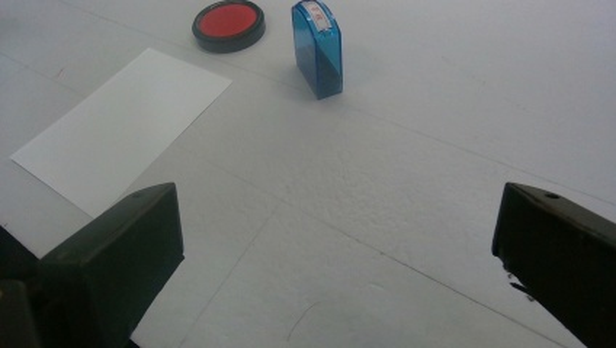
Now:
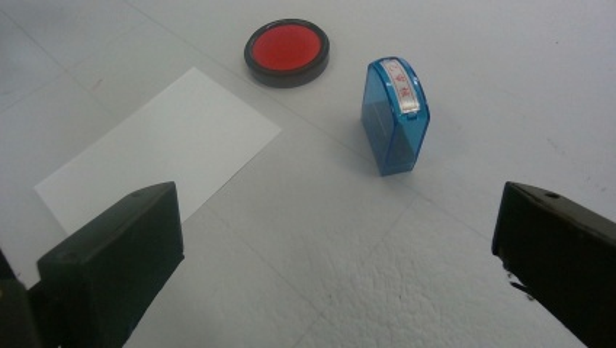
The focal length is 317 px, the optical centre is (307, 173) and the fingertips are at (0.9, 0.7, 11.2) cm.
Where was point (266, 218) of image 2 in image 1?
[227, 143]
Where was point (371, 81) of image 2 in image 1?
[295, 21]
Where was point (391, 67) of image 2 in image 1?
[309, 4]
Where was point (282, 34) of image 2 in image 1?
[223, 11]
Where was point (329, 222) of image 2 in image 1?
[280, 138]
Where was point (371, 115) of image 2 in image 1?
[303, 55]
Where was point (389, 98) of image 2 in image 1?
[310, 29]
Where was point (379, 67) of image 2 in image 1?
[300, 6]
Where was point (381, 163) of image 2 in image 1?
[315, 89]
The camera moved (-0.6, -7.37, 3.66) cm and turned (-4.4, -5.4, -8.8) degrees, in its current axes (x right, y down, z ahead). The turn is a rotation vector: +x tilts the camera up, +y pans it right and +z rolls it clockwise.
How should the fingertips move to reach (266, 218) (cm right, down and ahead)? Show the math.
Match in image 1: (227, 143)
Lens distortion: small
Without the rotation = (227, 143) rotated by (4.4, 5.4, 8.8) degrees = (265, 109)
Shift in y = 109 − 218 = -109 px
Pixels from centre = 109 − 173 = -64 px
Depth = (focal length × move down − pixels from centre × move ahead) / shift = (317 × (-7.37) − (-64) × 3.66) / (-109) = (-2336.29 − (-234.24)) / (-109) = -2102.05 / (-109) = 19.3 cm
Right of the camera = (x − centre x) × depth / focal length = (266 − 307) × 19.3 / 317 = -2.5 cm
Down from the camera = (y − centre y) × depth / focal length = (218 − 173) × 19.3 / 317 = 2.7 cm
From the fingertips = (right, down, depth) − fingertips = (-2.5, 2.7, 19.3) − (0.9, 0.7, 11.2) = (-3.4, 2.0, 8.1) cm
Is that point where the fingertips would close? no
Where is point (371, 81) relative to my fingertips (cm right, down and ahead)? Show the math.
Match in image 1: (295, 21)
Lens distortion: small
Without the rotation = (295, 21) rotated by (4.4, 5.4, 8.8) degrees = (351, -9)
Shift in y = -9 − 81 = -90 px
Pixels from centre = -9 − 173 = -182 px
Depth = (focal length × move down − pixels from centre × move ahead) / shift = (317 × (-7.37) − (-182) × 3.66) / (-90) = (-2336.29 − (-666.12)) / (-90) = -1670.17 / (-90) = 18.6 cm
Right of the camera = (x − centre x) × depth / focal length = (371 − 307) × 18.6 / 317 = 3.8 cm
Down from the camera = (y − centre y) × depth / focal length = (81 − 173) × 18.6 / 317 = -5.4 cm
From the fingertips = (right, down, depth) − fingertips = (3.8, -5.4, 18.6) − (0.9, 0.7, 11.2) = (2.9, -6.1, 7.4) cm
Is that point where the fingertips would close? no
